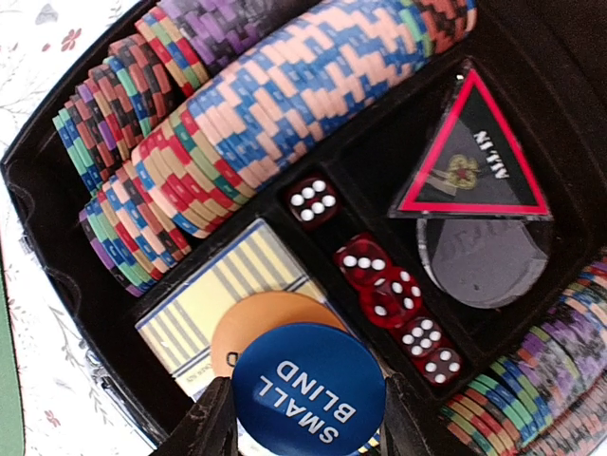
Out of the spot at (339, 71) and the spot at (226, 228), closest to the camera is the spot at (339, 71).
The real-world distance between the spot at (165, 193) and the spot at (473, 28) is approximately 12.0 cm.
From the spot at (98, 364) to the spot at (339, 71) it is 14.2 cm.
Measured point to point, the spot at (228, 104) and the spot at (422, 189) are 6.6 cm apart.
